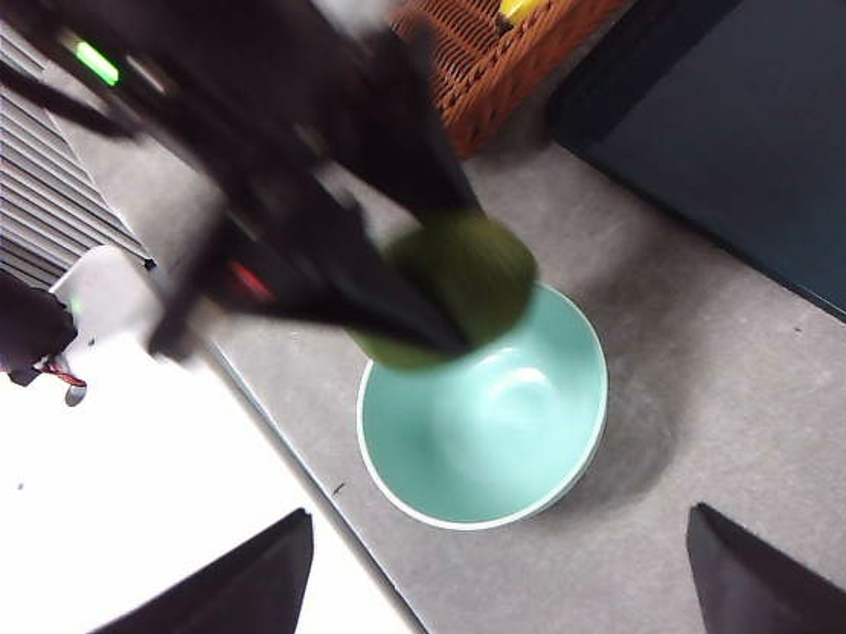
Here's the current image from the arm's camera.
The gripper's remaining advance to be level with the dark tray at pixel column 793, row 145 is 10.4 inches.
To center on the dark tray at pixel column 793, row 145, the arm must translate right.
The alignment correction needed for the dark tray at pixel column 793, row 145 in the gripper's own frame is 5.9 inches right and 1.9 inches up.
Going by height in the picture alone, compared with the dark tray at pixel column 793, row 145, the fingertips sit lower.
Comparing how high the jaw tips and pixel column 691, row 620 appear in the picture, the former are higher.
